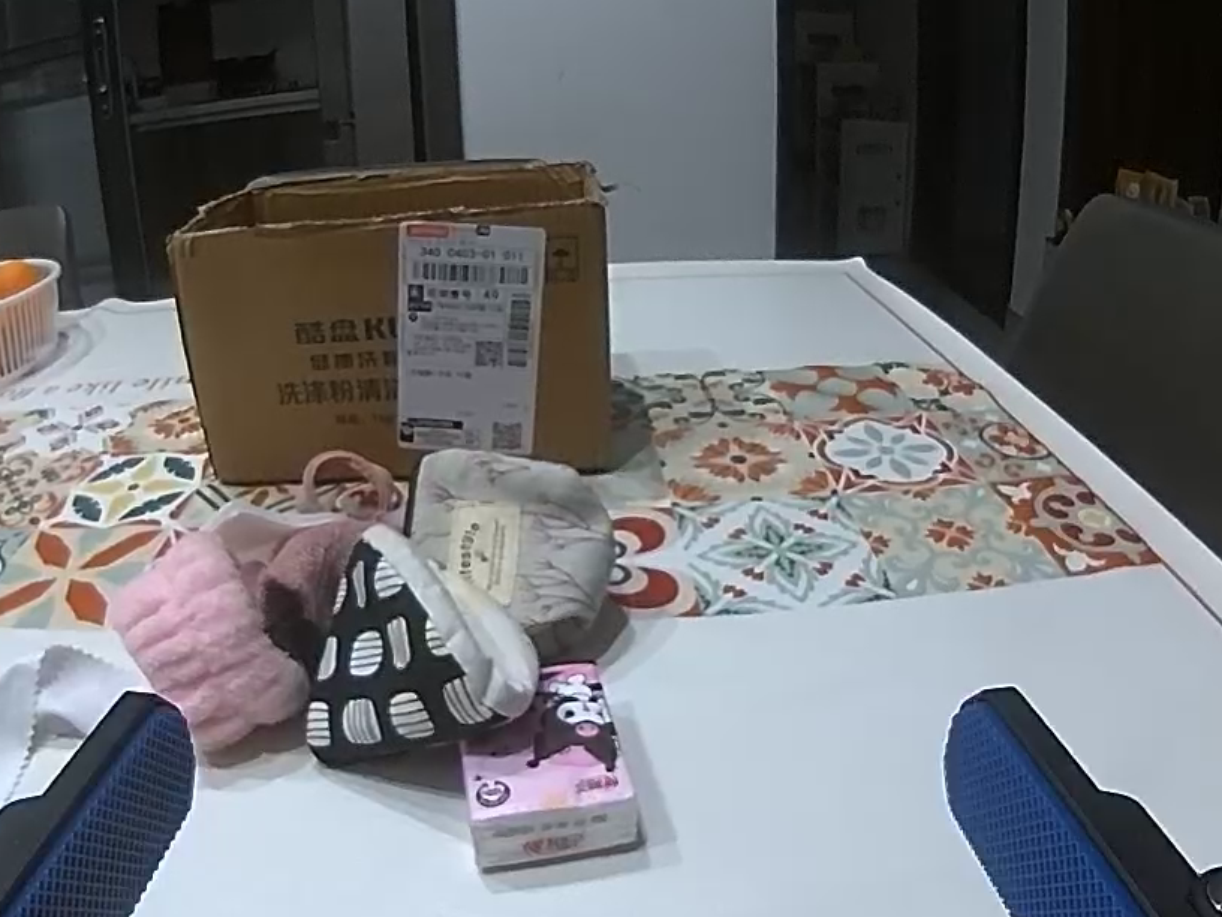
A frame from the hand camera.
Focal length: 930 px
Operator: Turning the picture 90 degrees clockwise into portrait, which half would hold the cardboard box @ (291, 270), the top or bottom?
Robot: top
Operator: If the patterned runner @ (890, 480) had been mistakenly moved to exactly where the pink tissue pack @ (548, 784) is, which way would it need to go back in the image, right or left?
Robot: right
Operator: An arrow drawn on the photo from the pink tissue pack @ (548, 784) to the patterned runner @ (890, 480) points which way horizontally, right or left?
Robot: right
